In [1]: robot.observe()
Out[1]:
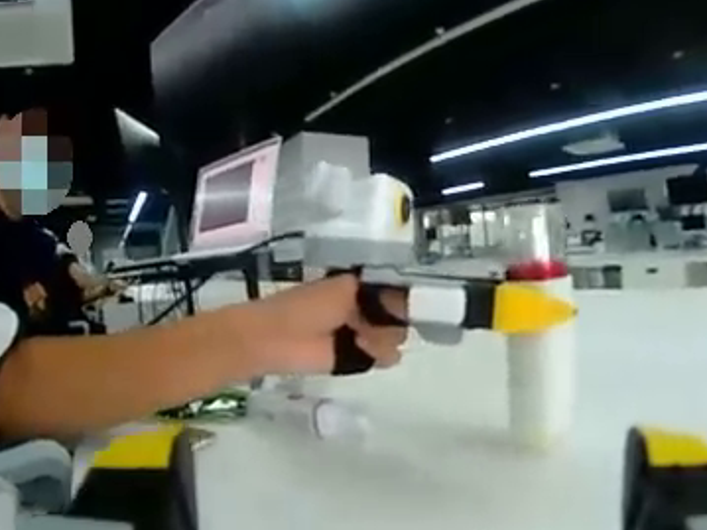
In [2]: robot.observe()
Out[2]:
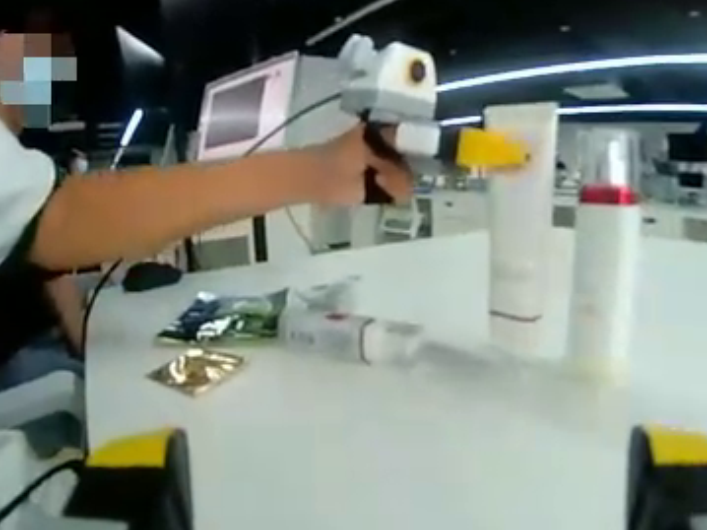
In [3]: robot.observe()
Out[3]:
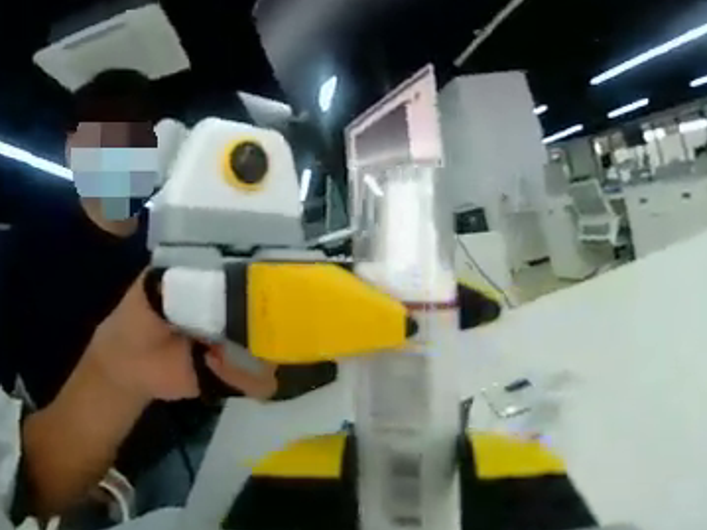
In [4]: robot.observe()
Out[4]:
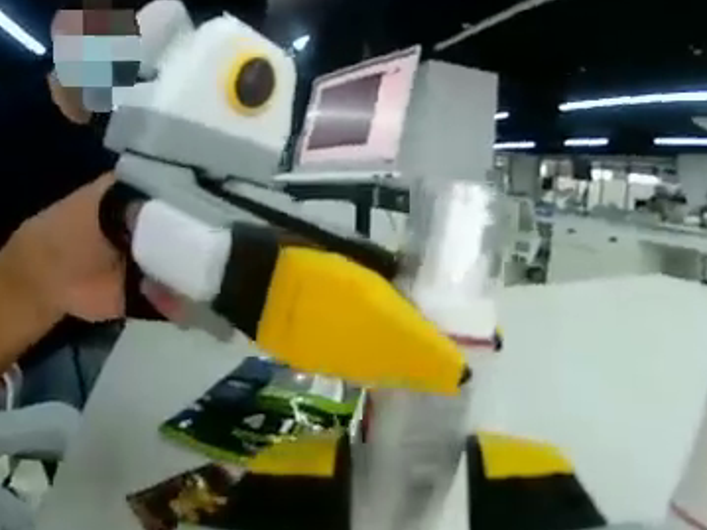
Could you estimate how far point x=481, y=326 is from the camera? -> Approximately 10 cm.
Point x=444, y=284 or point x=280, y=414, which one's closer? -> Point x=444, y=284 is closer to the camera.
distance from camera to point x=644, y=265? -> Its depth is about 228 cm.
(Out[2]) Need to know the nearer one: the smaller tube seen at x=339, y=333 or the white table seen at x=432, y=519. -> The white table, I think.
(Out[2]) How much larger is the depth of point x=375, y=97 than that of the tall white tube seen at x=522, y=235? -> My estimate is 5 cm.
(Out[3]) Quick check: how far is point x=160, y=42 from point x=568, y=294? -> Straight line: 291 cm.
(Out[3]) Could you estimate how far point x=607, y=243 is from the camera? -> That's 298 cm.
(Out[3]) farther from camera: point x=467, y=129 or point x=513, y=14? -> That would be point x=467, y=129.
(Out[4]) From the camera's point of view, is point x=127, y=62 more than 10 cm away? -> Yes.
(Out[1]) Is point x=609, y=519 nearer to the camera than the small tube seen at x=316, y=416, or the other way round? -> point x=609, y=519
